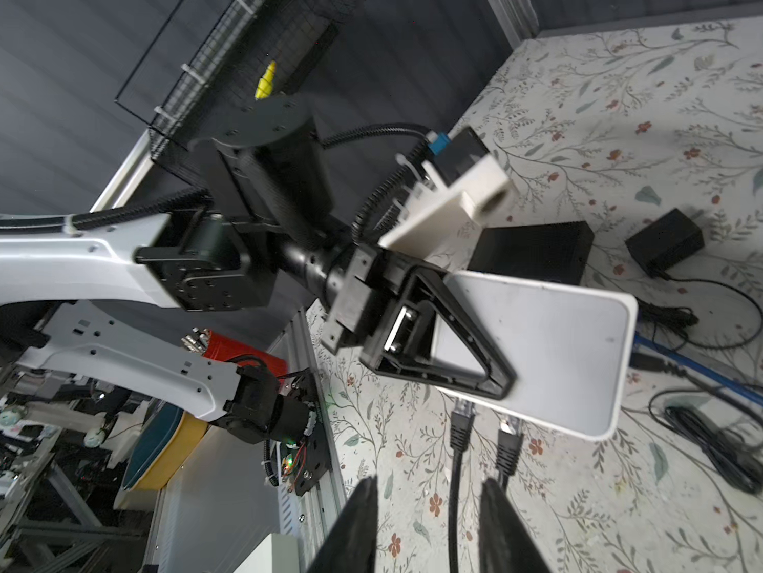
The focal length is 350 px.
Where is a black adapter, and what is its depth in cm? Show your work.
Location: (672, 238)
Opposite edges: (652, 222), (679, 261)
Span in pixels = √((679 − 652)² + (261 − 222)²) = 47 px
True span ≈ 4.0 cm
Distance = focal length × true span / span in pixels = 350 × 4.0 / 47 = 29.8 cm
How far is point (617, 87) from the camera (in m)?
0.461
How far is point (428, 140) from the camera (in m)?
0.228
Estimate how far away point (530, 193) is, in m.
0.482
